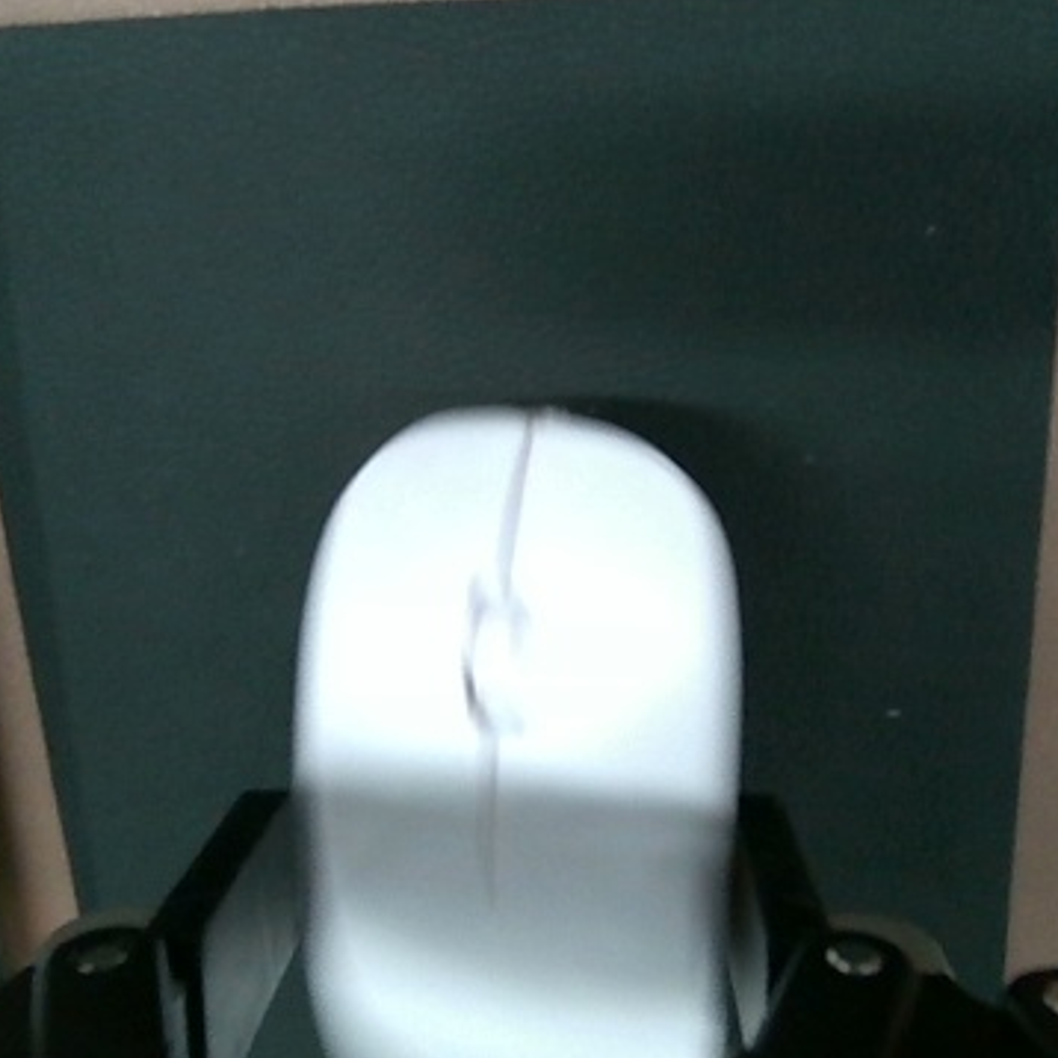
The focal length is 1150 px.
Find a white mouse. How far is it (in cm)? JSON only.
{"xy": [521, 628], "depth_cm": 14.0}
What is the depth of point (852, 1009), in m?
0.106
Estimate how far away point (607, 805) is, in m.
0.139
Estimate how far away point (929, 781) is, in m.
0.180
